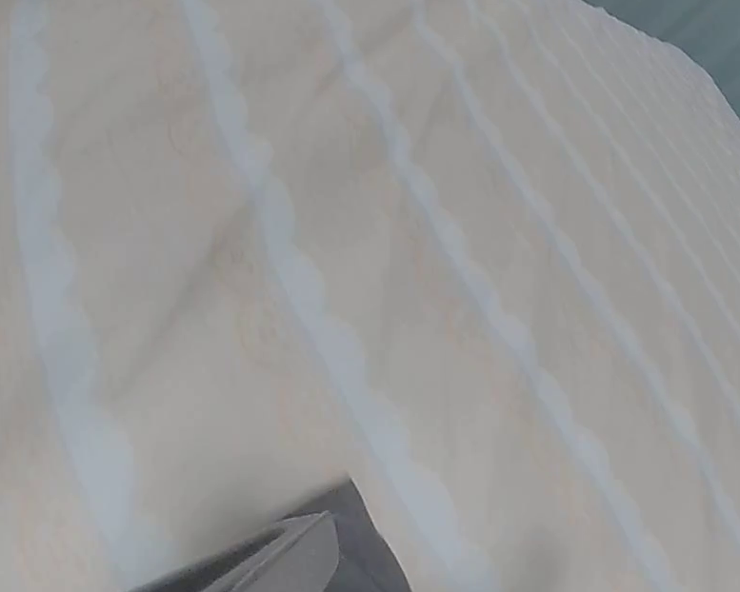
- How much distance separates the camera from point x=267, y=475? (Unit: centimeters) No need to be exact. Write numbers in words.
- Fourteen centimetres.
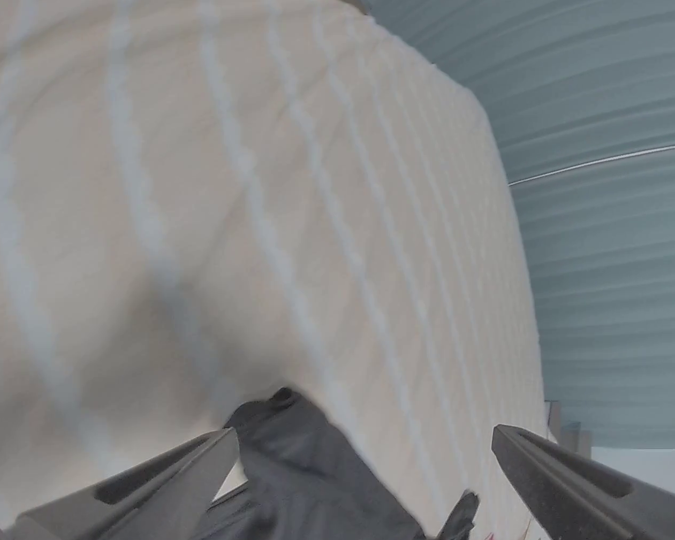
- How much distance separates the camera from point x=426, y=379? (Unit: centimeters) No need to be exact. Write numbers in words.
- Thirty-one centimetres.
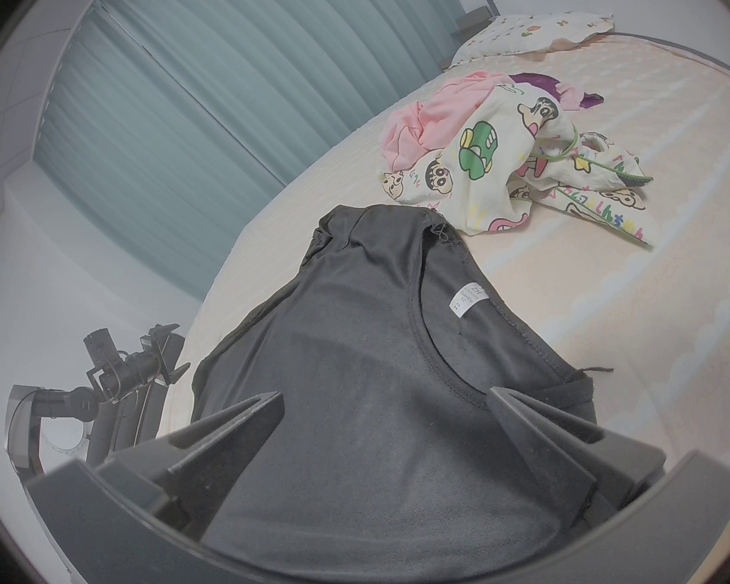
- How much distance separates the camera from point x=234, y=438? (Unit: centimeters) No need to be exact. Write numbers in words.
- Six centimetres.
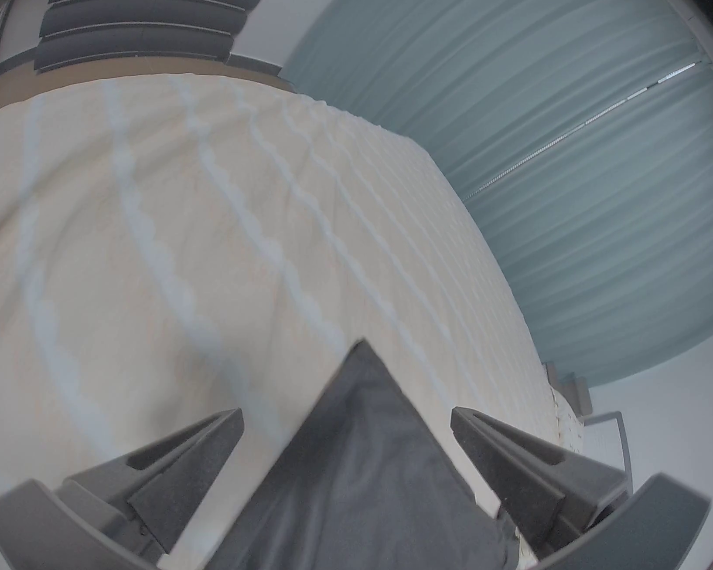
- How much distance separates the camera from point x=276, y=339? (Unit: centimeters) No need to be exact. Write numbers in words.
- Fourteen centimetres.
